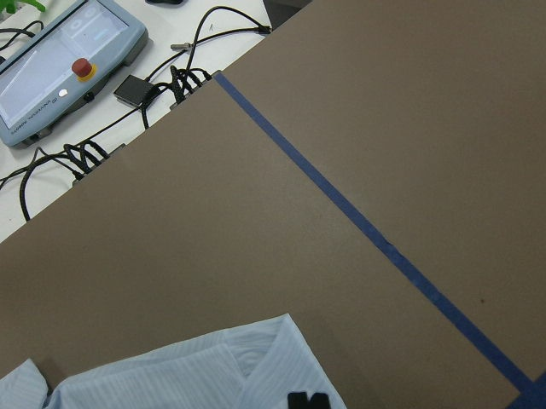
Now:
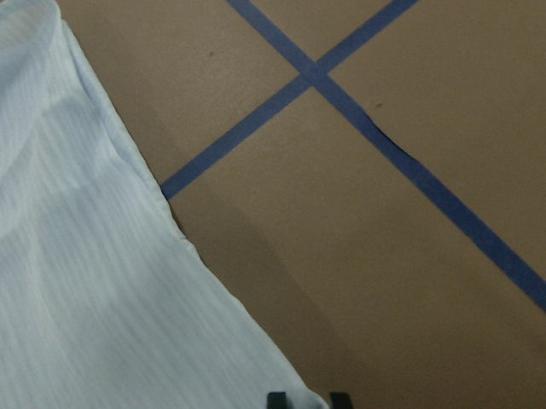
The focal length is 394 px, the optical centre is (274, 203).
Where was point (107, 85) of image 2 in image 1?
[333, 378]
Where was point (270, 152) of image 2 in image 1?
out of view
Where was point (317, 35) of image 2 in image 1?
[528, 350]
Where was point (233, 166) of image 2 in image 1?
out of view
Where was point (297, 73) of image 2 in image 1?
[516, 390]
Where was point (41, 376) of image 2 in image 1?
out of view
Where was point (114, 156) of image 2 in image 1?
out of view
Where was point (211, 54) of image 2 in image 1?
[427, 357]
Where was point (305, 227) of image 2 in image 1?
out of view
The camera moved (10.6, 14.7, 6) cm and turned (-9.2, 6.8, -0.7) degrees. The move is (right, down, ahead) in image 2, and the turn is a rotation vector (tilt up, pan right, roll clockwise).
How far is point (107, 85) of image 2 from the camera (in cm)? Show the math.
In image 1: (333, 378)
Lens distortion: small
With the camera's turn undone = (333, 378) rotated by (9.2, -6.8, 0.7) degrees = (282, 306)
Parallax in y = 306 − 85 = 221 px
Pixels from centre = 306 − 203 = 103 px
Depth = (focal length × move down − pixels from centre × move ahead) / parallax = (394 × 14.7 − 103 × 6) / 221 = (5791.8 − 618) / 221 = 5173.8 / 221 = 23.4 cm
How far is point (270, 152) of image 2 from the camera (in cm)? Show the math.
In image 1: out of view, so can't triangulate
Depth by eye ≈ 20.4 cm
